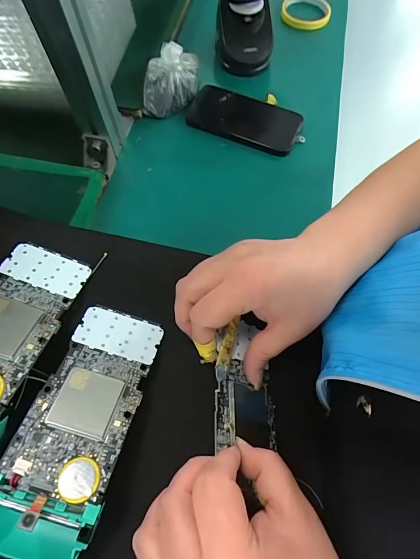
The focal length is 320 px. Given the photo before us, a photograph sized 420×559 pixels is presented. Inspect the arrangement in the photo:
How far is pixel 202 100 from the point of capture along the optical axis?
489 millimetres

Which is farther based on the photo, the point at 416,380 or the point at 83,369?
the point at 83,369

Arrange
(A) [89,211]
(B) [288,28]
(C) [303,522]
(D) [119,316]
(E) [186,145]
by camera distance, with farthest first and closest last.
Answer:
1. (B) [288,28]
2. (E) [186,145]
3. (A) [89,211]
4. (D) [119,316]
5. (C) [303,522]

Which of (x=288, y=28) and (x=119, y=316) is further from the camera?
(x=288, y=28)

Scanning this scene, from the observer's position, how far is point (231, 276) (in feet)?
0.711

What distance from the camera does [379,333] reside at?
0.698 feet

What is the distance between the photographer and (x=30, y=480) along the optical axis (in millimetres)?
199

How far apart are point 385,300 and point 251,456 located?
0.138 m

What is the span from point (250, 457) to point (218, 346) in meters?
0.073

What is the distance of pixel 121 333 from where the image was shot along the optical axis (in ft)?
0.864

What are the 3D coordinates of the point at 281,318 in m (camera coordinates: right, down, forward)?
(0.050, 0.027, 0.223)

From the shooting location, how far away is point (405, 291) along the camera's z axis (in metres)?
0.218

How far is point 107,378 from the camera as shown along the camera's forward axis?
24.0 centimetres

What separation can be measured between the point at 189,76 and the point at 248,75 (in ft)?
0.362

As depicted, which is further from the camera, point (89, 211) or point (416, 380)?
point (89, 211)

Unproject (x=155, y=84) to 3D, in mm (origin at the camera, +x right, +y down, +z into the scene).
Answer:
(-76, -275, 454)

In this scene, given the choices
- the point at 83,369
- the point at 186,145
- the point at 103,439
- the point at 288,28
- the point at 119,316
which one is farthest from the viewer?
the point at 288,28

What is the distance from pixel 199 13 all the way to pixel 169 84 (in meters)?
0.155

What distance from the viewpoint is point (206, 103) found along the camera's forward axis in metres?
0.490

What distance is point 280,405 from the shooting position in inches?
10.17

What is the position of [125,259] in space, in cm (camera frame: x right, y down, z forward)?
(-7.6, -1.8, 28.8)

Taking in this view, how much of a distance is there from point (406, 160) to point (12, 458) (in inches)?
15.63

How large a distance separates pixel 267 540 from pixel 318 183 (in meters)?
0.478
